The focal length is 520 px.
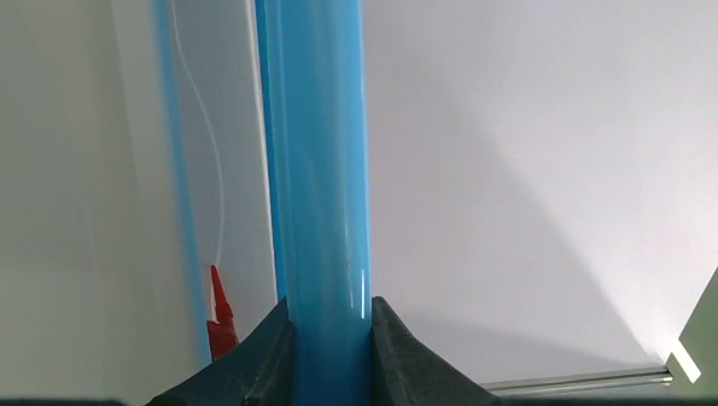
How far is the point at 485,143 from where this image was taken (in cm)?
72.3

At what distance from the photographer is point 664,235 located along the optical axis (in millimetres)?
879

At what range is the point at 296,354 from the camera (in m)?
0.112

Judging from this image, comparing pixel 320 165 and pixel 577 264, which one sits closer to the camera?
pixel 320 165

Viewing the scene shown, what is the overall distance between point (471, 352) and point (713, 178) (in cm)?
51.5

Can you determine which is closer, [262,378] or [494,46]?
[262,378]

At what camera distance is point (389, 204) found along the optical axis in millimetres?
769

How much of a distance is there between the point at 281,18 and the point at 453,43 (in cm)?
55.6

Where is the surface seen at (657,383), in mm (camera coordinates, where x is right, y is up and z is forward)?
(640, -389, 1101)

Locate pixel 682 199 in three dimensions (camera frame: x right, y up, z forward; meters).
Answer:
(0.510, 0.005, 0.831)

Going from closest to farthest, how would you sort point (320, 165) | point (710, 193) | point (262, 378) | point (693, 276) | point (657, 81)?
point (262, 378)
point (320, 165)
point (657, 81)
point (710, 193)
point (693, 276)

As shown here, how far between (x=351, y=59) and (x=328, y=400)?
7.3 cm

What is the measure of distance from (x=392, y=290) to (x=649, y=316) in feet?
1.736

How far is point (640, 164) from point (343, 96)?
79.0 centimetres

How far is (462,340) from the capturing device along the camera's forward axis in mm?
1006

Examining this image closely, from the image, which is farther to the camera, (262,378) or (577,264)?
(577,264)

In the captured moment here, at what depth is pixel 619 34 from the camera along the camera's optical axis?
25.56 inches

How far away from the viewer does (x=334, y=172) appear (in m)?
0.109

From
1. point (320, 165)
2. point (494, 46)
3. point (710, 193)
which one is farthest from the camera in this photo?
point (710, 193)

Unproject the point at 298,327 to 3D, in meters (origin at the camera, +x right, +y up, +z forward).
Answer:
(-0.013, -0.027, 0.112)

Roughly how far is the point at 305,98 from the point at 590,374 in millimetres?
1200

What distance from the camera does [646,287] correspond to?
957 millimetres

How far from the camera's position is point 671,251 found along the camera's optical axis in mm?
903
